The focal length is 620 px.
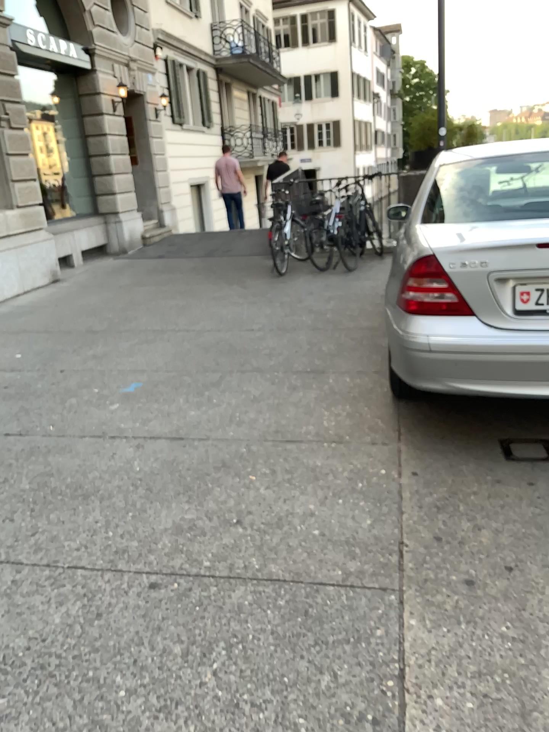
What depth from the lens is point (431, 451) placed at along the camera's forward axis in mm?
3029

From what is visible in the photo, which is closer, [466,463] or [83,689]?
[83,689]

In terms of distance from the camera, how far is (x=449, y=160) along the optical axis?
3617 millimetres

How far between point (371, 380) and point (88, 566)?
229 centimetres

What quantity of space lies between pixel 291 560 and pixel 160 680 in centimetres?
66

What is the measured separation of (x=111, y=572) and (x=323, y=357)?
2587 millimetres

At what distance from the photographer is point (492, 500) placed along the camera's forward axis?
8.53ft

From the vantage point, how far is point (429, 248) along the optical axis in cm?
275

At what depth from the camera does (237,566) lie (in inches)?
88.7

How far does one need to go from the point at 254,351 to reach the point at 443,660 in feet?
10.5

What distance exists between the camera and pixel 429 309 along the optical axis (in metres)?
2.79

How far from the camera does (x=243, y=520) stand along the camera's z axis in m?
2.54

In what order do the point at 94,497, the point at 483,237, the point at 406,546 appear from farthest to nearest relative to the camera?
the point at 94,497
the point at 483,237
the point at 406,546

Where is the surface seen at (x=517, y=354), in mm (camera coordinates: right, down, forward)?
(1018, -39, 2594)

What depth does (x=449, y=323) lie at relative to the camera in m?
2.76

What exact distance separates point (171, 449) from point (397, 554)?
4.63 ft

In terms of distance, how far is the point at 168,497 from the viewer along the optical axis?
2.75 metres

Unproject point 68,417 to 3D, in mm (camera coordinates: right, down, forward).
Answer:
(-1250, 324, 3723)

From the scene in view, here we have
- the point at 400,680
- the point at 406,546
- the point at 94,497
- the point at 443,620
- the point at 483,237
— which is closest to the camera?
the point at 400,680

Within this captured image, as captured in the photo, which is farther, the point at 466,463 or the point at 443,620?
the point at 466,463

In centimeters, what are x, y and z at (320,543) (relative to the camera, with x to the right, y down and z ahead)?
(17, 69, 236)

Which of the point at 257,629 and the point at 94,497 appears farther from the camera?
the point at 94,497

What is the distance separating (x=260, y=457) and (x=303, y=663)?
1.36m
